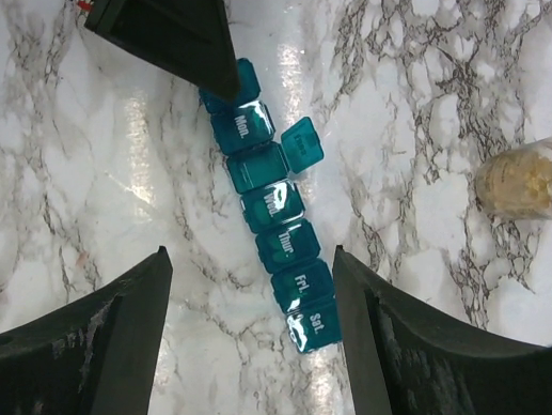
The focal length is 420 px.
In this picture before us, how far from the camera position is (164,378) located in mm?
302

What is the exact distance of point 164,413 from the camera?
0.30m

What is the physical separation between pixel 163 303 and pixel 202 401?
7.70 inches

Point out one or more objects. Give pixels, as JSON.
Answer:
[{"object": "small glass jar", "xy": [533, 178]}]

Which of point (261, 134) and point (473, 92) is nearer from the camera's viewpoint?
point (261, 134)

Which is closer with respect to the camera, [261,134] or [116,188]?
[261,134]

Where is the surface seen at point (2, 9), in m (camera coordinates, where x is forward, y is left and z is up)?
(0.311, 0.207, 0.150)

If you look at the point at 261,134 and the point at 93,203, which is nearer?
the point at 261,134

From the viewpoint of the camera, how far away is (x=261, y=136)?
0.28 meters

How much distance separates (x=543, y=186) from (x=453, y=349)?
0.710ft

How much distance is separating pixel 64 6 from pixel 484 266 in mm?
368

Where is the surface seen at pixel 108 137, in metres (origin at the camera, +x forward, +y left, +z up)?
(0.308, 0.125, 0.052)

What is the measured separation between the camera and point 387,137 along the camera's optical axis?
31.1cm

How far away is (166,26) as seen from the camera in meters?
0.20

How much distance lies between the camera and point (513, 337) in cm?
30.7

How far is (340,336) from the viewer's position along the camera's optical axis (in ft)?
0.92

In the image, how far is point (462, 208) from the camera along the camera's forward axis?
310 mm

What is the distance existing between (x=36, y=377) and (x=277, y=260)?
224 mm
